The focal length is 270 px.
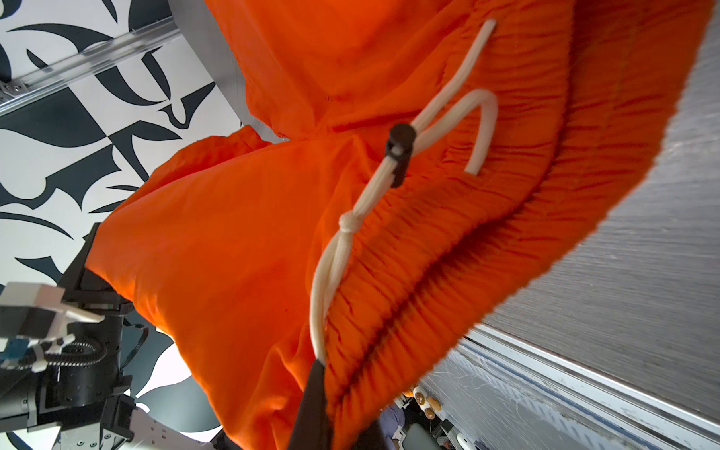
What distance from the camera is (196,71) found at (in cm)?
70.9

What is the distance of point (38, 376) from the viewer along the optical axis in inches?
11.09

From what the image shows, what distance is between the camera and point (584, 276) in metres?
0.181

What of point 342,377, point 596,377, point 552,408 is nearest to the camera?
point 342,377

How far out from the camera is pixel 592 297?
0.185m

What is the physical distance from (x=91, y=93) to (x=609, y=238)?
97.0cm

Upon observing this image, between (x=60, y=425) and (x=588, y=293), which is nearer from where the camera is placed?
(x=588, y=293)

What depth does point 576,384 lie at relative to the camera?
0.822 feet

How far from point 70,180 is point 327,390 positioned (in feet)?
2.887

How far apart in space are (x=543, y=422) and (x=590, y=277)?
0.847 ft

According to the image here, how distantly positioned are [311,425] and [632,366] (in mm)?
239

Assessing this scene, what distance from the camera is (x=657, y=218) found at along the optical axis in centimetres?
13.3

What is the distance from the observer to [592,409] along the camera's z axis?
0.830 feet

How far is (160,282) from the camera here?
19.6cm

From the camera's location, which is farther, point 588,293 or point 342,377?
point 588,293

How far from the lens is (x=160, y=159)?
26.65 inches

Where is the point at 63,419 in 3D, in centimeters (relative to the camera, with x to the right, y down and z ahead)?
(-35.9, 22.1, 30.3)

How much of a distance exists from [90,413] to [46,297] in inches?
7.16

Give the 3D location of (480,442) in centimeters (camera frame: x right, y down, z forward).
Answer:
(27.9, 47.5, 64.8)

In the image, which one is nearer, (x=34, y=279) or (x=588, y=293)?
(x=588, y=293)

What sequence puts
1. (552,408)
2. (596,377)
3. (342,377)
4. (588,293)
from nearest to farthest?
(342,377)
(588,293)
(596,377)
(552,408)

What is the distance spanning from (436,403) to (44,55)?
1.226 m

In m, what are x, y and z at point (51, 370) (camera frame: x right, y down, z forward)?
(-0.365, 0.161, 0.295)
